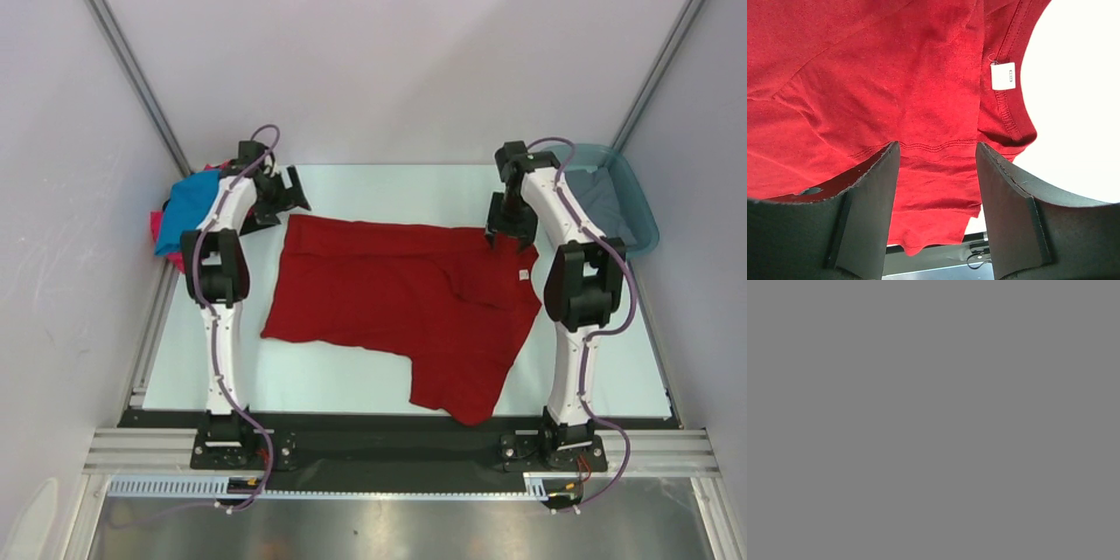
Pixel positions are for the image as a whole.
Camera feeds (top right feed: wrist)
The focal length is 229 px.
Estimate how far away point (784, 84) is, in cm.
21.3
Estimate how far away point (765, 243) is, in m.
0.04
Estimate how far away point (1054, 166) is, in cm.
31.6
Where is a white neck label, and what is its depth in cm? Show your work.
Pixel: (1003, 76)
Opposite edges: (1003, 64), (1003, 90)
Size in the image = 90 - 64 = 26 px
True size: about 2.6 cm
Depth = focal length * true size / size in the image = 229 * 2.6 / 26 = 22.9 cm
